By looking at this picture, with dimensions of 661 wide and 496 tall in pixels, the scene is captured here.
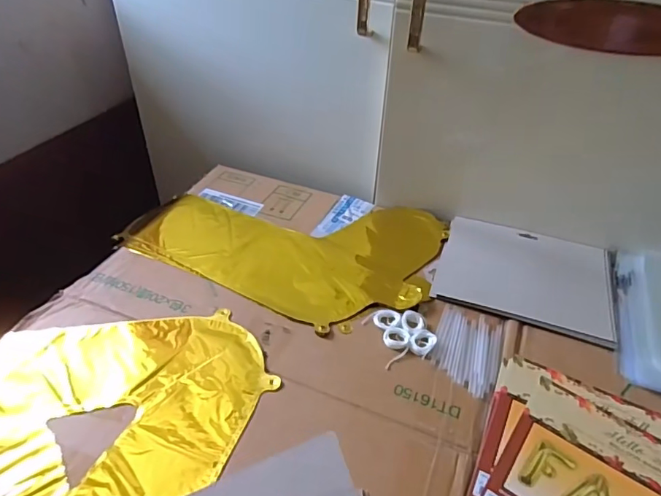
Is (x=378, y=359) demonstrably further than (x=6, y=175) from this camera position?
No

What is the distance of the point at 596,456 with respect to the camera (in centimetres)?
43.4

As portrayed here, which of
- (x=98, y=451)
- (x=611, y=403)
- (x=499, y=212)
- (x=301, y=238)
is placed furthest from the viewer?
(x=499, y=212)

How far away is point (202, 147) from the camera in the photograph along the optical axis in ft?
3.302

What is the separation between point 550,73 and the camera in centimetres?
66.9

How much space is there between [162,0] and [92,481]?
75.0 centimetres

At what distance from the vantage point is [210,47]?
908 millimetres

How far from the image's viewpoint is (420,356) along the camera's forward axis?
516 millimetres

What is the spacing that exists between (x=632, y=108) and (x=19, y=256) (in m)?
1.070

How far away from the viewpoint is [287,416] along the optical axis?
456 mm

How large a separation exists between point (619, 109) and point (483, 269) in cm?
27.4

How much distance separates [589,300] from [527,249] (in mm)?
106

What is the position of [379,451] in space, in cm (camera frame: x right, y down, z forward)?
(4.3, 17.8, 43.6)

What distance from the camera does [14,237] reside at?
0.958m

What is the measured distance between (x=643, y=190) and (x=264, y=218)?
0.507m

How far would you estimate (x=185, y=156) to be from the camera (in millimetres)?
1011

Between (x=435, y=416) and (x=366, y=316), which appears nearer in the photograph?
(x=435, y=416)

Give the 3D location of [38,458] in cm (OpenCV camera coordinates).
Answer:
(-25.0, 18.0, 42.6)

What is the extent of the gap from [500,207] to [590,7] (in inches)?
11.65

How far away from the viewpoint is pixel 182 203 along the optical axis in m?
0.737

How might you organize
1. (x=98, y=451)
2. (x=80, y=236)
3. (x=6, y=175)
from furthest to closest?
(x=80, y=236) > (x=6, y=175) > (x=98, y=451)

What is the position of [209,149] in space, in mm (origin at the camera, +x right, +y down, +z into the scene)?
(-245, -201, 1009)

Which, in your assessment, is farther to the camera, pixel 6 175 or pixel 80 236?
pixel 80 236
